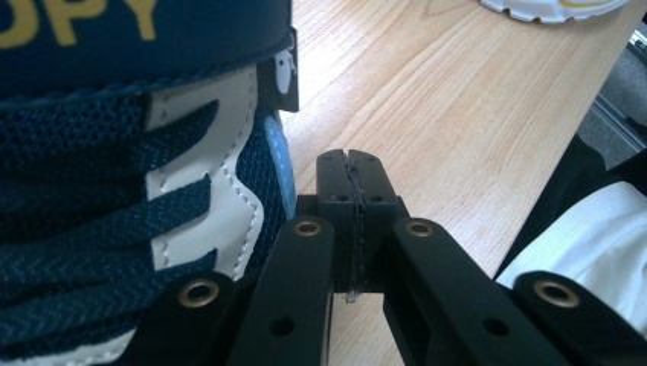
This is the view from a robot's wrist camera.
camera depth of pixel <391, 16> (centimetres)	17
pixel <634, 116> to the white sleeve located at <595, 244> straight line (centimetres)	132
measured depth of pixel <374, 127> (centimetres)	15
distance camera to the white sleeve located at <595, 244> (centimetres)	23
sensor-to-pixel <521, 180> distance (centimetres)	16
spatial distance pixel <374, 232> to pixel <579, 67> (centimetres)	19
true distance pixel <521, 180> to pixel <374, 127> (centimetres)	8
depth diff pixel <466, 138> - pixel <374, 232> (centimetres)	7
